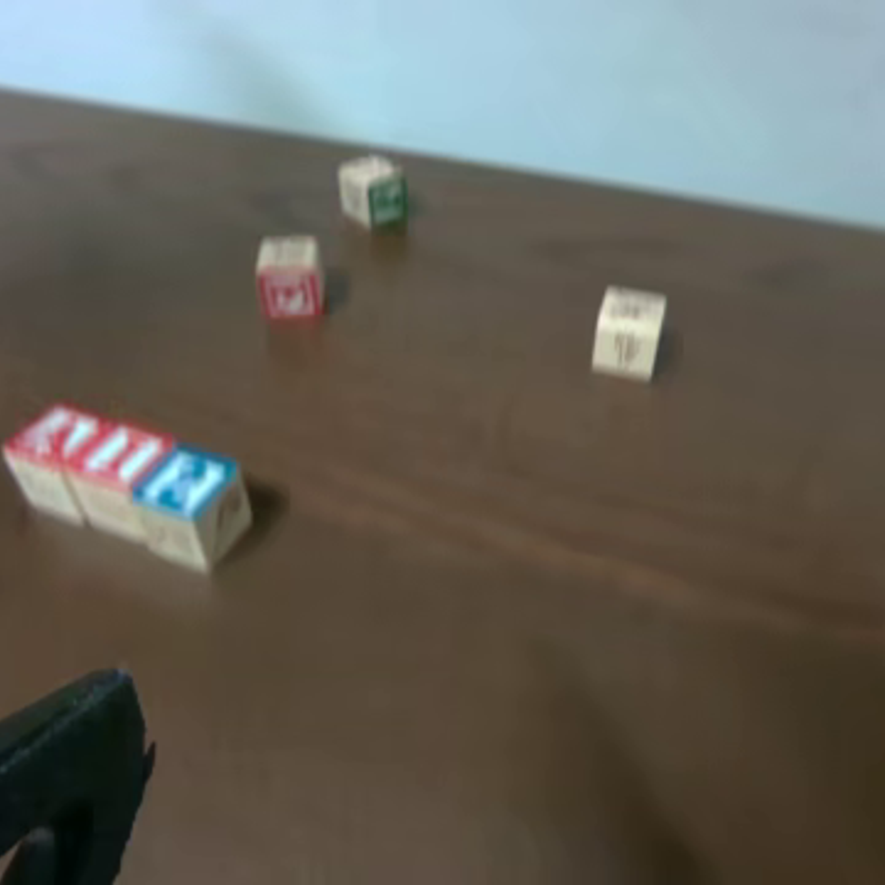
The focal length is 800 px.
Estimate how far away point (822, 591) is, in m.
0.31
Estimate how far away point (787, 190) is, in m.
0.55
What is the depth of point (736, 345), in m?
0.43
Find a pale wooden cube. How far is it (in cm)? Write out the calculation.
Position in the image: (288, 271)
Opposite edges: (290, 237), (290, 318)
Size in the image = 318 − 237 = 81 px
True size ≈ 4.3 cm
Depth = focal length × true size / size in the image = 800 × 4.3 / 81 = 42.5 cm
